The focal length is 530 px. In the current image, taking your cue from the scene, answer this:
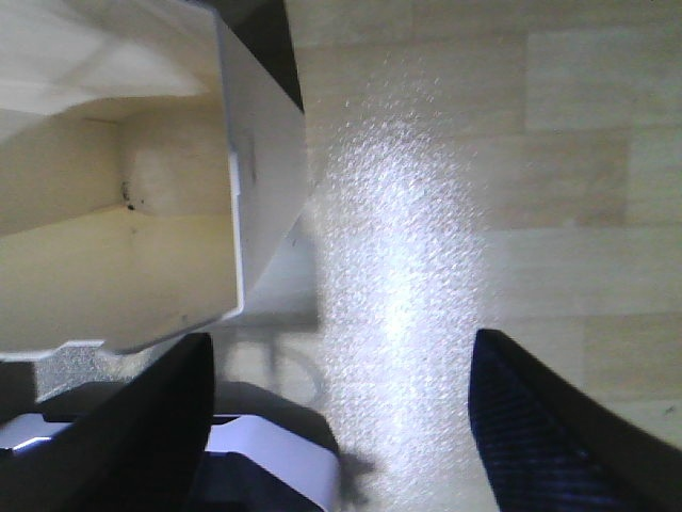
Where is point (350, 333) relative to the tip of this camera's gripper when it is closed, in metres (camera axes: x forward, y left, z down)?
(0.650, -0.011, 0.109)

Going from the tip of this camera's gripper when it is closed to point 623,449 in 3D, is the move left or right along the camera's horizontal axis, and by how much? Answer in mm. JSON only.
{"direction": "right", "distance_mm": 38}

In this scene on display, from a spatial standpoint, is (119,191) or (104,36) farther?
(119,191)

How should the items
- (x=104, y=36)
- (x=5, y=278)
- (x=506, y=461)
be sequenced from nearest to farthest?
(x=506, y=461) < (x=104, y=36) < (x=5, y=278)

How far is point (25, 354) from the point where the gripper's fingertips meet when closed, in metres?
0.265

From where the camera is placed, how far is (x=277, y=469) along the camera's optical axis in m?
0.642

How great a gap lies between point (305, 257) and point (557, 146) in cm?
37.9

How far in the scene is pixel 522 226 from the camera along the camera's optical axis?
2.424 feet

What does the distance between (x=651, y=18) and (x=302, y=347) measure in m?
0.646

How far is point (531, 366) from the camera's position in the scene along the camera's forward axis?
9.8 cm

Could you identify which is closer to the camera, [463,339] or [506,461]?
[506,461]

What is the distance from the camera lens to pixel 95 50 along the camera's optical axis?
389 millimetres

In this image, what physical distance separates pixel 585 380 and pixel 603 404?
1.84 inches

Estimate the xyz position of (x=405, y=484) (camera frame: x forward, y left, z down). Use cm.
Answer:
(80.2, -9.5, 37.3)

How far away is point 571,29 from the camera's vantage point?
71.8 centimetres

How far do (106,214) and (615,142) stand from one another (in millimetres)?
694

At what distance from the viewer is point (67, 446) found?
0.243 ft

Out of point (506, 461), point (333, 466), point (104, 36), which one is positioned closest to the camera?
point (506, 461)

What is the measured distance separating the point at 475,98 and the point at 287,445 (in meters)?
0.533

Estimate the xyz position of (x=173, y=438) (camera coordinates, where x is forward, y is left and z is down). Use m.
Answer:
(0.092, 0.030, 0.035)

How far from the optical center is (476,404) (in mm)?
114

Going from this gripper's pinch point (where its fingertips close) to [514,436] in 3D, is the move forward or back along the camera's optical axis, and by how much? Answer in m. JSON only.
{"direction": "back", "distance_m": 0.025}

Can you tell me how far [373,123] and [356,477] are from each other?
1.734 ft

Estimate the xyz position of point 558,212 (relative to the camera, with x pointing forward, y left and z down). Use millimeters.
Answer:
(735, -299, -35)

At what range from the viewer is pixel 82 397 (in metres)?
0.798

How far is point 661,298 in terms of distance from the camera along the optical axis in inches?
29.48

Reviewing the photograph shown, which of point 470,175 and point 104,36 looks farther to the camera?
point 470,175
